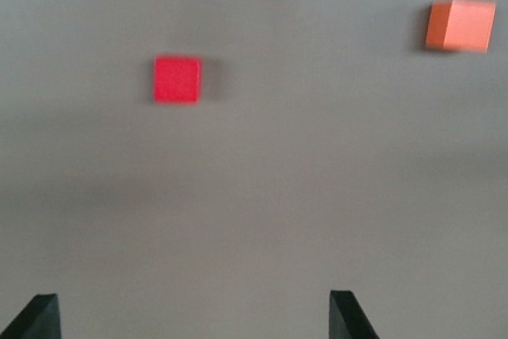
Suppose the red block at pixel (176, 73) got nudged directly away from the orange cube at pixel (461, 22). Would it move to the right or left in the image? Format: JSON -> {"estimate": "left"}
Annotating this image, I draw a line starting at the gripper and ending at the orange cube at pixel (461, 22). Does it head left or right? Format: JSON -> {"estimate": "right"}
